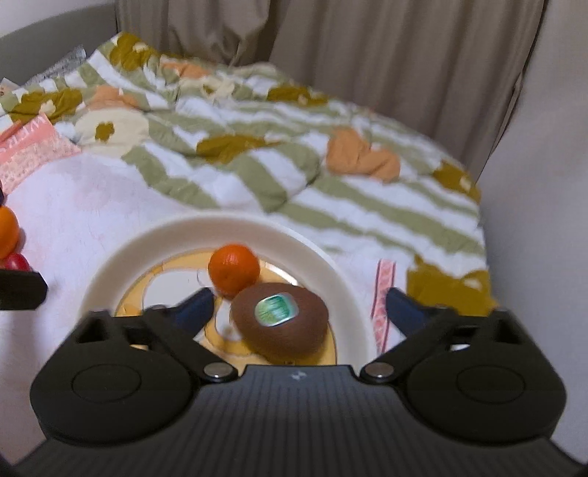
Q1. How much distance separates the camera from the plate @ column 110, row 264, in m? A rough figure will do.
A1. ~0.16 meters

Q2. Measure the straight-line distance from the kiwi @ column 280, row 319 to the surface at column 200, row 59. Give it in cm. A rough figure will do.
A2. ~139 centimeters

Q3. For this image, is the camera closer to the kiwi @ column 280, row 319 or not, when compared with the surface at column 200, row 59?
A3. yes

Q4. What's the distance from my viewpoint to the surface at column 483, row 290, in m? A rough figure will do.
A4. ~0.39 meters

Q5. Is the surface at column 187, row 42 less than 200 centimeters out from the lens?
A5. yes

